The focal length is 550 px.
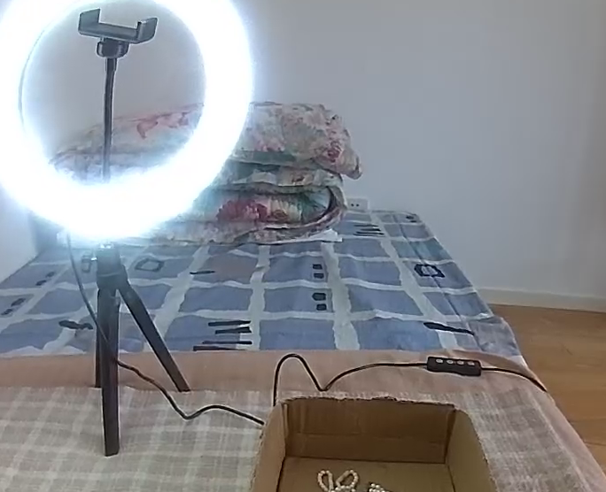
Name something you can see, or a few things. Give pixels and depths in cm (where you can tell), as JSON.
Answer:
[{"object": "lit ring light", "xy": [114, 109]}, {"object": "blue checked cover", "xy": [260, 295], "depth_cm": 96.6}]

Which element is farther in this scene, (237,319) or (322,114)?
(322,114)

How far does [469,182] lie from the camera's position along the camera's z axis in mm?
1742

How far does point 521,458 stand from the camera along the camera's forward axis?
47.1cm

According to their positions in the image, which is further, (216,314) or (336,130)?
(336,130)

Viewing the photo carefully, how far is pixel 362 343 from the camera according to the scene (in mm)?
772

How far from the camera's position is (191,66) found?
162.8 centimetres

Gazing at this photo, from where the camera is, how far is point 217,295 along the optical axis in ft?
3.17

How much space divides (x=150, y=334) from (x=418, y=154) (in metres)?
1.33

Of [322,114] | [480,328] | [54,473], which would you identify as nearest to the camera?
[54,473]

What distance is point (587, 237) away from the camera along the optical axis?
176.9 centimetres

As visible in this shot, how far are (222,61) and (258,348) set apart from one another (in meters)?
0.43

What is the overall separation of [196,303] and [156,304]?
0.07 metres

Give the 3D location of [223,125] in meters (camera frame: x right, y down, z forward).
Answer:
(-0.069, -0.106, 0.462)

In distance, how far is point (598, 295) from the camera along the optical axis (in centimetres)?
182.3

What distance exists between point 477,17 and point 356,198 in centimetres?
72.6

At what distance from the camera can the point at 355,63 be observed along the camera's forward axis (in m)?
1.66

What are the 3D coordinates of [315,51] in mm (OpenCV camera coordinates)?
(25, -618, 1648)
